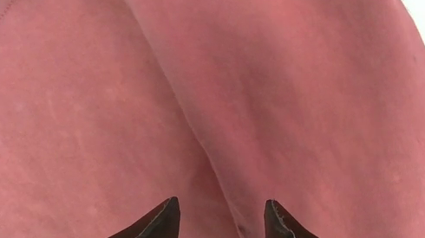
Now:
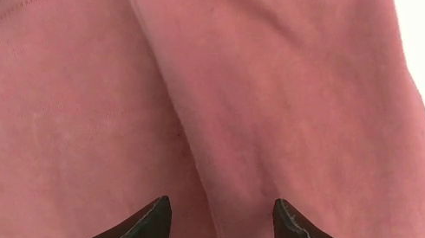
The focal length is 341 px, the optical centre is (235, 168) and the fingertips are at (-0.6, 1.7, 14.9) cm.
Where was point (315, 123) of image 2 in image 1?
[303, 65]
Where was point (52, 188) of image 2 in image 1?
[73, 155]
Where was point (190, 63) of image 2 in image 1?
[174, 26]
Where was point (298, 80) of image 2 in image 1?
[281, 24]
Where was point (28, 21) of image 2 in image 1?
[29, 7]
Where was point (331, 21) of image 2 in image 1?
out of view
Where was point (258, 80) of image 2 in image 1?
[240, 31]
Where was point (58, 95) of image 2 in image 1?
[65, 71]
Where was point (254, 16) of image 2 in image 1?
out of view
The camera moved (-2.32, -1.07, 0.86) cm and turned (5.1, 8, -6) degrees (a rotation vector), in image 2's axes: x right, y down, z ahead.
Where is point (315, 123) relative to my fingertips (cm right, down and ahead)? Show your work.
Same point in image 1: (303, 65)
Lens distortion: small
With the camera's turn undone = (303, 65) rotated by (-5.1, -8, 6) degrees = (262, 104)
Parallax in x = 262 - 315 = -53 px
Pixels from centre = 262 - 235 = 27 px
Depth = (focal length * move right - pixels from centre * move ahead) / parallax = (341 * (-2.32) - 27 * 0.86) / (-53) = (-791.12 - 23.22) / (-53) = -814.34 / (-53) = 15.4 cm
Right of the camera = (x - centre x) * depth / focal length = (315 - 235) * 15.4 / 341 = 3.6 cm
Down from the camera = (y - centre y) * depth / focal length = (123 - 168) * 15.4 / 341 = -2.0 cm
From the fingertips = (right, down, depth) - fingertips = (3.6, -2.0, 15.4) - (-0.6, 1.7, 14.9) = (4.2, -3.7, 0.5) cm
Is that point where the fingertips would close? no
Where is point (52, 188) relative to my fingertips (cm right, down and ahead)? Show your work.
Same point in image 1: (73, 155)
Lens distortion: small
With the camera's turn undone = (73, 155) rotated by (-5.1, -8, 6) degrees = (11, 165)
Parallax in x = 11 - 52 = -41 px
Pixels from centre = 11 - 235 = -224 px
Depth = (focal length * move right - pixels from centre * move ahead) / parallax = (341 * (-2.32) - (-224) * 0.86) / (-41) = (-791.12 - (-192.64)) / (-41) = -598.48 / (-41) = 14.6 cm
Right of the camera = (x - centre x) * depth / focal length = (52 - 235) * 14.6 / 341 = -7.8 cm
Down from the camera = (y - centre y) * depth / focal length = (188 - 168) * 14.6 / 341 = 0.9 cm
From the fingertips = (right, down, depth) - fingertips = (-7.8, 0.9, 14.6) - (-0.6, 1.7, 14.9) = (-7.2, -0.8, -0.3) cm
Is that point where the fingertips would close? no
